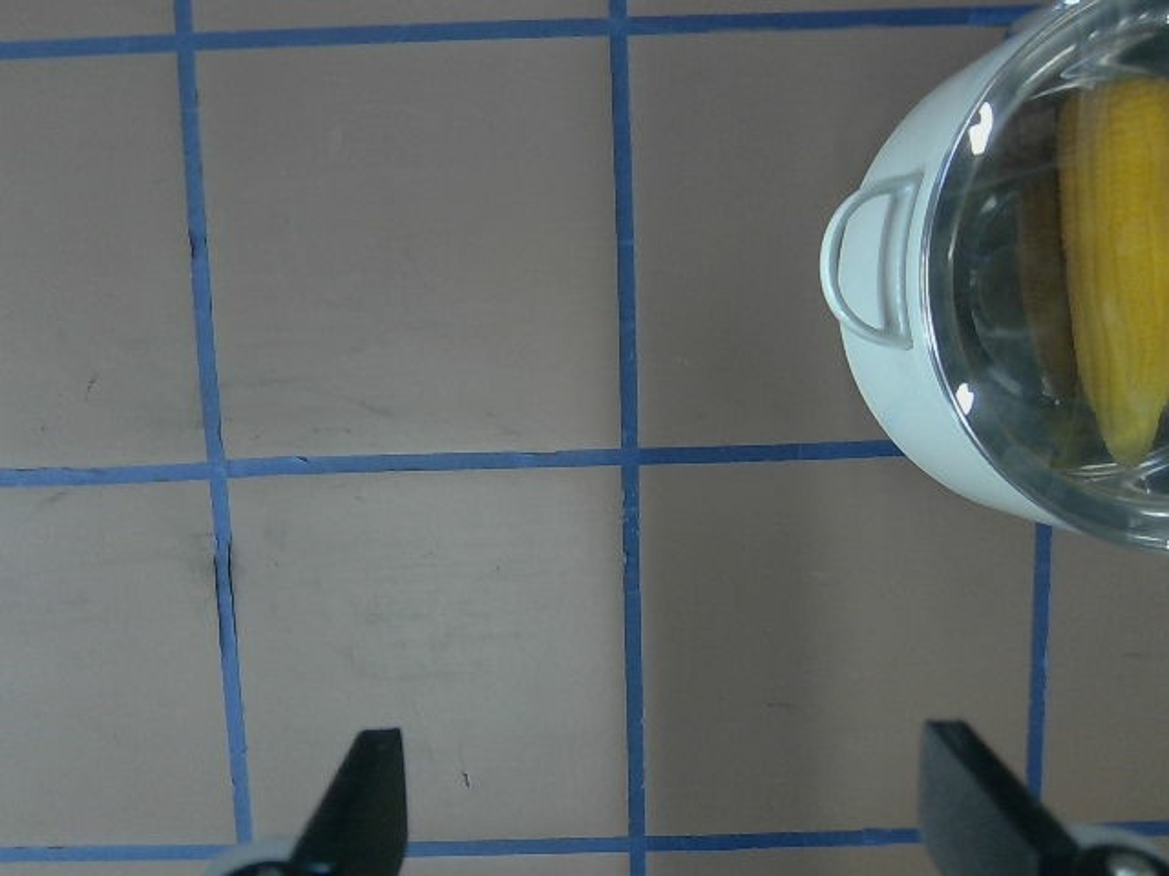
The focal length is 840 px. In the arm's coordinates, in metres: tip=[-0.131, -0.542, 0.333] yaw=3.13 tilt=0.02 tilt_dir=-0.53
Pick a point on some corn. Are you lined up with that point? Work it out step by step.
Corn: pixel (1115, 126)
Where the gripper would land: (620, 484)
Error right in the image ~ 0.222 m
Error up in the image ~ 0.177 m
Image right, in the arm's axes = (cos(yaw), sin(yaw)) = (cos(3.13), sin(3.13)) = (-1.000, 0.012)
Image up, in the arm's axes = (-sin(yaw), cos(yaw)) = (-0.012, -1.000)
Move = error right * image right + error up * image up = 0.222 * (-1.000, 0.012) + 0.177 * (-0.012, -1.000) = (-0.224, -0.174) m
Goal = tip + move = (-0.131, -0.542) + (-0.224, -0.174) = (-0.355, -0.716) m
Distance to move = sqrt((-0.224)**2 + (-0.174)**2) = 0.284 m
Lined up (within 0.02 m)? 0.284 >= 0.02, so no
